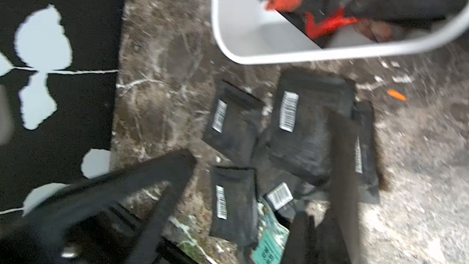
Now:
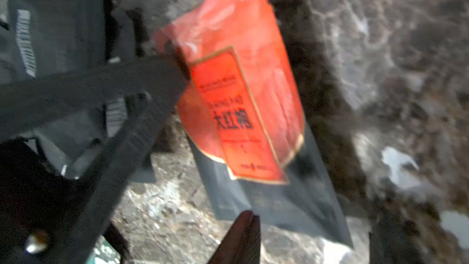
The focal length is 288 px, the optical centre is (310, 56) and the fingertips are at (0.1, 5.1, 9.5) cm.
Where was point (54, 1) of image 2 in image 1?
[320, 93]
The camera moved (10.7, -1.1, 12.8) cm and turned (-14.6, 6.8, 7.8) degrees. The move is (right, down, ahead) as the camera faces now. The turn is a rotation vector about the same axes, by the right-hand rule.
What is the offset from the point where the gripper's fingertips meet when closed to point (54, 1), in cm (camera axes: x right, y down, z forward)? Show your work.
Same point in image 1: (320, 93)
Lens distortion: small
With the camera's turn undone = (320, 93) rotated by (14.6, -6.8, -7.8) degrees = (286, 20)
Parallax in x = 286 - 54 = 232 px
Pixels from centre = 286 - 310 = -24 px
Depth = (focal length · move right - pixels from centre · move ahead) / parallax = (288 · 10.7 - (-24) · 12.8) / 232 = (3081.6 - (-307.2)) / 232 = 3388.8 / 232 = 14.6 cm
Right of the camera ≈ -13.0 cm
Down from the camera ≈ -2.6 cm
From the fingertips = (right, down, depth) - fingertips = (-13.0, -2.6, 14.6) - (0.1, 5.1, 9.5) = (-13.1, -7.7, 5.1) cm
Between the fingers? no
